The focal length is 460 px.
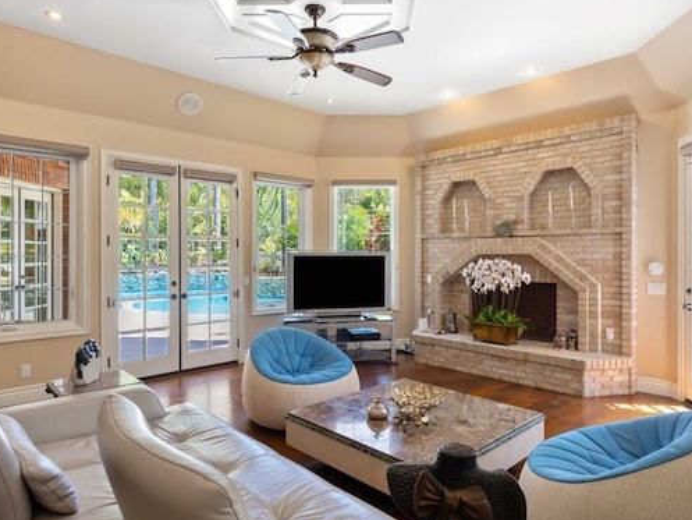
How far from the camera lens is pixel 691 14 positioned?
3222 millimetres

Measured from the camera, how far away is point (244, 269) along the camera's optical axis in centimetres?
573

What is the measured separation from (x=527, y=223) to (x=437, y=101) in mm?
1761

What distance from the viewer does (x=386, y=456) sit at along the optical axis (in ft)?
7.39

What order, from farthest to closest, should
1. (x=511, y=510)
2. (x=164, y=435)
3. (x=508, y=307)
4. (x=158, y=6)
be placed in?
(x=508, y=307)
(x=158, y=6)
(x=164, y=435)
(x=511, y=510)

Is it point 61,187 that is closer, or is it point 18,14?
point 18,14

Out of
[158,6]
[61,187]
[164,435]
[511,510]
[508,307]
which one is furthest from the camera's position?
[508,307]

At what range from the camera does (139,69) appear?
433cm

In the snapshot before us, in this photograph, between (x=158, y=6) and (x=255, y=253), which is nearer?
(x=158, y=6)

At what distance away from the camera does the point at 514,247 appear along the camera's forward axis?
5.15 metres

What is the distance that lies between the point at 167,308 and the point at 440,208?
3573 millimetres

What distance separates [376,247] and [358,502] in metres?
4.80

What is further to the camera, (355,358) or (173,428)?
(355,358)

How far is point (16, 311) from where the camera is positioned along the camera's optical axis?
4.33 m

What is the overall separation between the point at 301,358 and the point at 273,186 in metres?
2.86

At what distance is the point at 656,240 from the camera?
4298 mm

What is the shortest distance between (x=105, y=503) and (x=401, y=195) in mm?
5206

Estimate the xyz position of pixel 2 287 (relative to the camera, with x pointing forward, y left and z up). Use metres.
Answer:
(4.25, 3.12, -0.25)

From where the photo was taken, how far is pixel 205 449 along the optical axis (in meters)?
2.23

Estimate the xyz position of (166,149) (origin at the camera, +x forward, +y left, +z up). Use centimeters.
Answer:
(507, 197, 121)

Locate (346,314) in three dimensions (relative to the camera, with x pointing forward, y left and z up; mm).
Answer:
(5746, -4, -682)

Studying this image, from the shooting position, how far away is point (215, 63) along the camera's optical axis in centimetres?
427

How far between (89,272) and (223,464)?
3300 mm
